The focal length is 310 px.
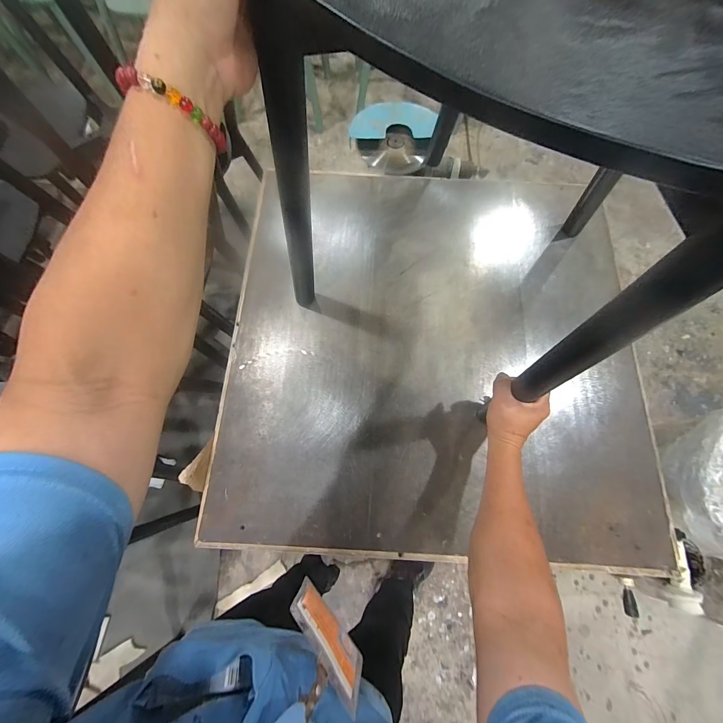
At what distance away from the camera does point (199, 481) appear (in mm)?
531

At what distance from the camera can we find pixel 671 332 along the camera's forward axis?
1.38 meters

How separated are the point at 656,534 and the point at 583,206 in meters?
0.60

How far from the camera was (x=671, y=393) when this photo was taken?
1.30 m

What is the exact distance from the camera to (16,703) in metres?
0.12

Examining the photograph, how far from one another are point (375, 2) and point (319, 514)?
1.912ft

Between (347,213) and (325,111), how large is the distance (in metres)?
1.54

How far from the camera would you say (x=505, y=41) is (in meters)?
0.17

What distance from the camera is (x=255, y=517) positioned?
520 mm

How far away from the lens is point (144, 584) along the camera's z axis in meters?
1.02

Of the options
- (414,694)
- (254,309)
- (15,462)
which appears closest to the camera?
(15,462)

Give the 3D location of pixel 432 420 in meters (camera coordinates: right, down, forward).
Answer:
(0.130, 0.109, 0.568)

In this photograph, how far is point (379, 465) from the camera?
546 millimetres

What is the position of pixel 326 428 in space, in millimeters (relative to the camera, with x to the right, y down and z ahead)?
(-65, 122, 566)

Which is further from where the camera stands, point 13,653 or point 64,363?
point 64,363

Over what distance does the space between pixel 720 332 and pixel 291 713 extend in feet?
7.32

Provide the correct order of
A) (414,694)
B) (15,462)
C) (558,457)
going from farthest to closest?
1. (414,694)
2. (558,457)
3. (15,462)

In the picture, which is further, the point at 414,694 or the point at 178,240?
the point at 414,694

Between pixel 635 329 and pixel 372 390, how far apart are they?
391 millimetres

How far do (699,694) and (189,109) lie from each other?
1912 millimetres

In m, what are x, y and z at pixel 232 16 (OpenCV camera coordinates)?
(-0.084, -0.226, 0.202)

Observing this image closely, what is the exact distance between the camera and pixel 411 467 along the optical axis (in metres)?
0.54

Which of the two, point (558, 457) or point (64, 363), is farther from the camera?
point (558, 457)
